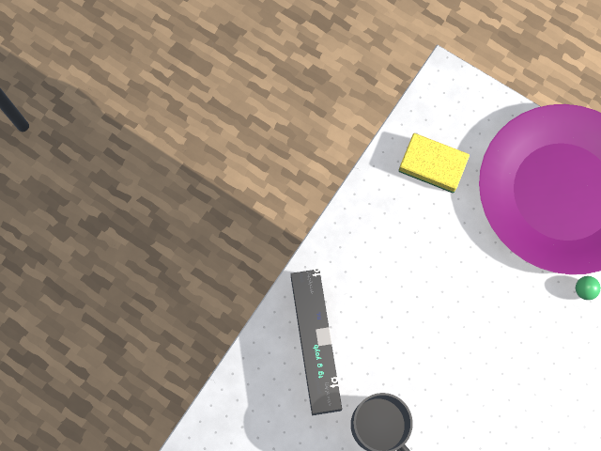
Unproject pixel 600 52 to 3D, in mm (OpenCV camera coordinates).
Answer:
(709, -409, 2167)

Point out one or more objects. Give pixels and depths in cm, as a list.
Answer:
- sponge (434,163): 137.1 cm
- ball (588,287): 131.6 cm

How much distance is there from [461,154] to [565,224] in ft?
0.613

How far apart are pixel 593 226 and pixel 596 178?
0.077 m

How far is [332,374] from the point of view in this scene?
4.176ft

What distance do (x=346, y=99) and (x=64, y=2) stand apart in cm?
71.7

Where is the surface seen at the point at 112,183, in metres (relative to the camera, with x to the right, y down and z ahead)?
(-0.428, -0.095, 2.086)

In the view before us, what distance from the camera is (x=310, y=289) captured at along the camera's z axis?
130.3 cm

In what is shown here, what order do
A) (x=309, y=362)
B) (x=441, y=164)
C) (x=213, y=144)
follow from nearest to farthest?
1. (x=309, y=362)
2. (x=441, y=164)
3. (x=213, y=144)

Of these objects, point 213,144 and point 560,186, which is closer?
point 560,186

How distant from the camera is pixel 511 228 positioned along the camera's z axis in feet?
4.459

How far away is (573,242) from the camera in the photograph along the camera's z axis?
136.3 centimetres

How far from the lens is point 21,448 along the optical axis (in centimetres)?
194.0

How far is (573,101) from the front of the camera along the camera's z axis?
213.6 centimetres

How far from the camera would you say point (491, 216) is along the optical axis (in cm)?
135.5

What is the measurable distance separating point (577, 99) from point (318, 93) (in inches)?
23.69

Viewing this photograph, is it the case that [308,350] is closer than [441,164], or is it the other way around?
[308,350]

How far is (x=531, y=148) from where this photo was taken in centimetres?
139.9
